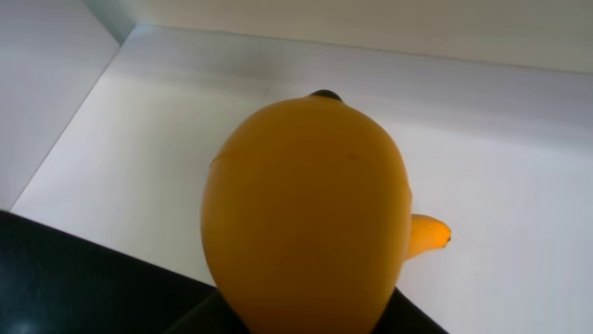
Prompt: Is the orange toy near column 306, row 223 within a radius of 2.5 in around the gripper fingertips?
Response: yes

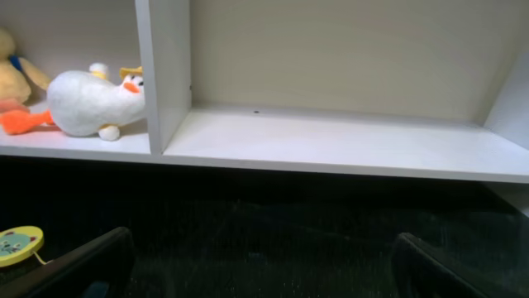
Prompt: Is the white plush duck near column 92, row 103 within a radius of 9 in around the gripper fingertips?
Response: no

